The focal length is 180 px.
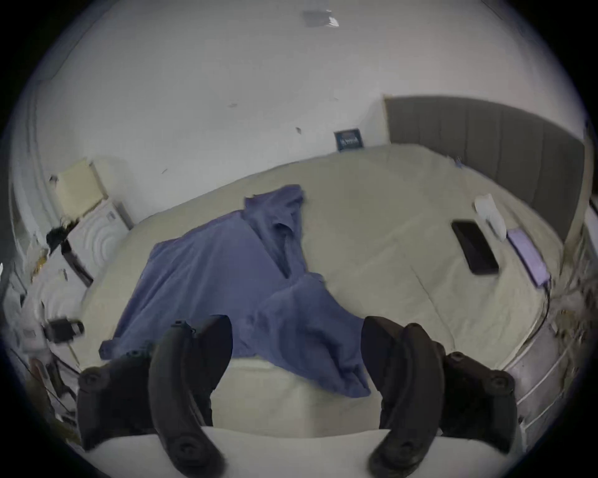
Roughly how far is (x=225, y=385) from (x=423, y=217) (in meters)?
0.499

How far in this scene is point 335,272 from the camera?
0.300 metres

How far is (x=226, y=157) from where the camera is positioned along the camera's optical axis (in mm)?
998

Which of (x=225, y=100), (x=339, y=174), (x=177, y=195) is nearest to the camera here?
(x=339, y=174)

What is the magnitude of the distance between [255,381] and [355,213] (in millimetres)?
397

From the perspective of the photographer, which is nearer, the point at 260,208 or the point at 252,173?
the point at 260,208

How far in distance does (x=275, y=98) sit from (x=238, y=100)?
22.5cm

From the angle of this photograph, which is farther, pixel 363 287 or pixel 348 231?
pixel 348 231

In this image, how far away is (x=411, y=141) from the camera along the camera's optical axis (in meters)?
0.724

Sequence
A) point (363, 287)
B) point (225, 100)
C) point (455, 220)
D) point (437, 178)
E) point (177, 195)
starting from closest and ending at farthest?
point (363, 287)
point (455, 220)
point (437, 178)
point (225, 100)
point (177, 195)

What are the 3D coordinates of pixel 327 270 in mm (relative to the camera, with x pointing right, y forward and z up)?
(51, 307, -56)

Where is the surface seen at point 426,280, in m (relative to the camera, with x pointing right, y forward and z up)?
(0.209, 0.236, -0.068)

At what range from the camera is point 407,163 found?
570 mm

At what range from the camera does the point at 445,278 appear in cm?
22.5

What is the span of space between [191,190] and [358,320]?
1296 mm

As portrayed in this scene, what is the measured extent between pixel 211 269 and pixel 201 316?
0.120 m

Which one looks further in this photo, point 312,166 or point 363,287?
point 312,166

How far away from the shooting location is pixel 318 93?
2.741ft

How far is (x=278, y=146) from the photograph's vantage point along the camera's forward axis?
1009mm

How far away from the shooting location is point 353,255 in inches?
12.59

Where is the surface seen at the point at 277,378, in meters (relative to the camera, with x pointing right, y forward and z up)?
(-0.029, 0.185, -0.183)

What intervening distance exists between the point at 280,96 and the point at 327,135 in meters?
0.386

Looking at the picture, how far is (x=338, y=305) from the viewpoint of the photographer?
232mm
